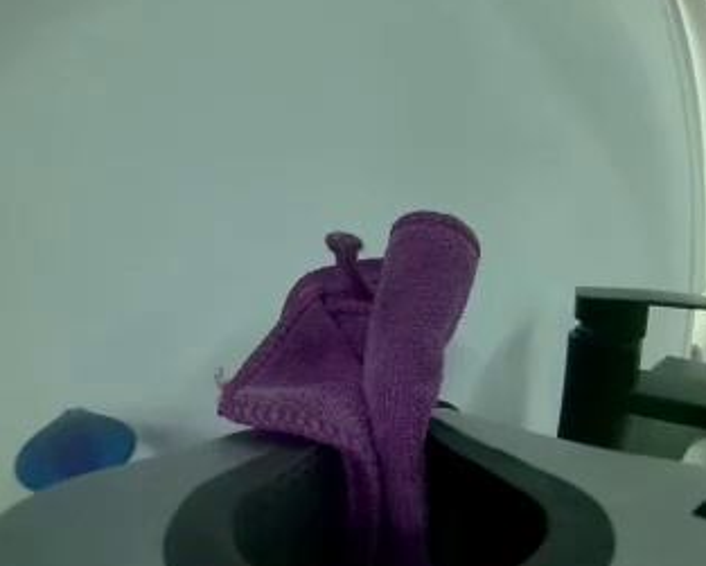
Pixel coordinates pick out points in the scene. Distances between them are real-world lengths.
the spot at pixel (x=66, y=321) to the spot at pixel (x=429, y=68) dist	215 mm
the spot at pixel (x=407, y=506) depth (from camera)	85 mm
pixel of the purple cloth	(x=395, y=341)
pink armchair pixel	Not in frame
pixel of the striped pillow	Striped pillow not visible
